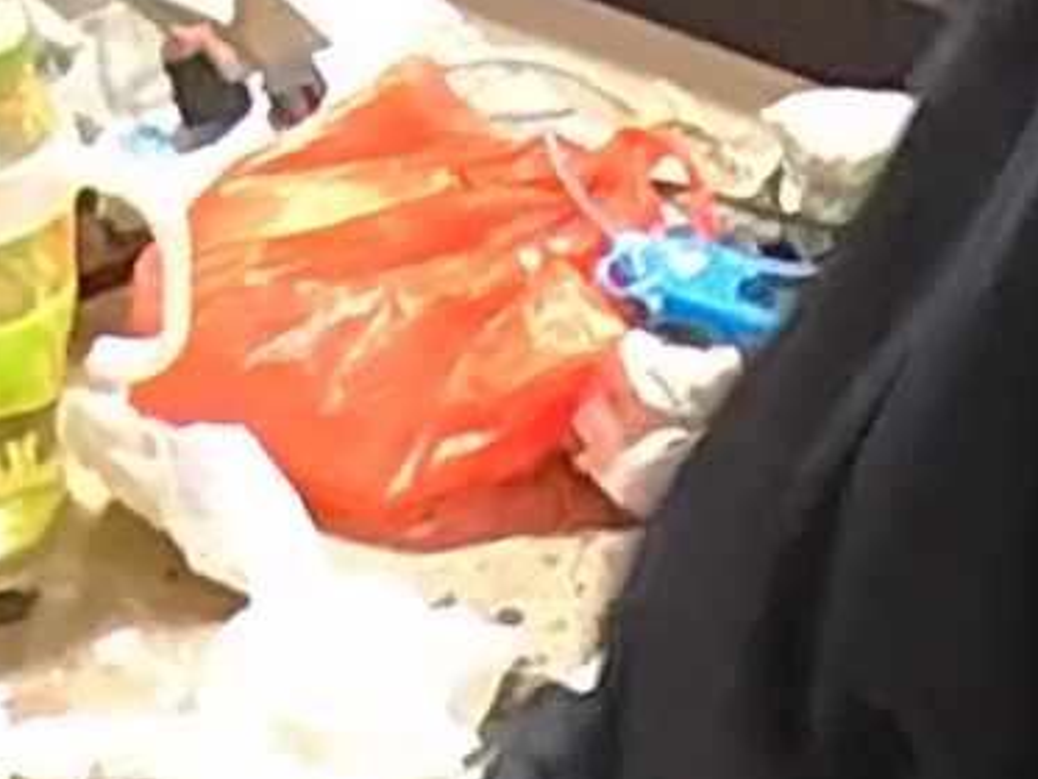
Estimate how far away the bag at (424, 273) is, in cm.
92.8
